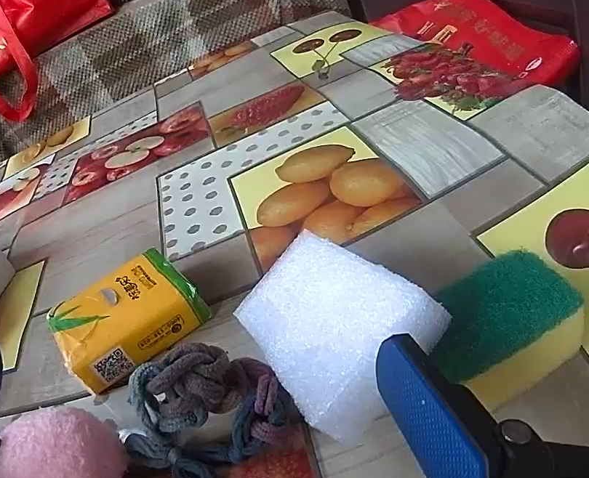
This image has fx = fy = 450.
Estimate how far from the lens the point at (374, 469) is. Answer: 14 centimeters
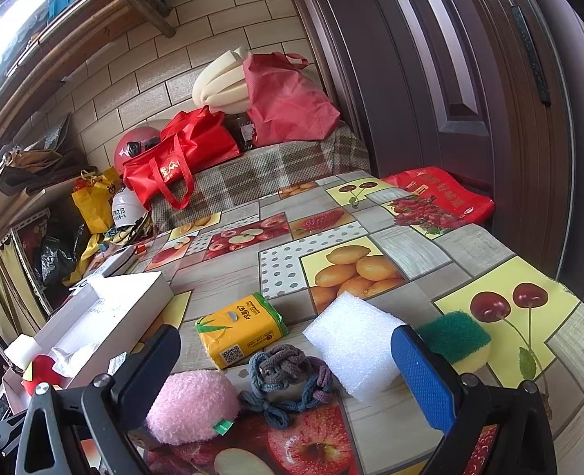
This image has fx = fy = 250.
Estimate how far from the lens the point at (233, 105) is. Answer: 78 centimeters
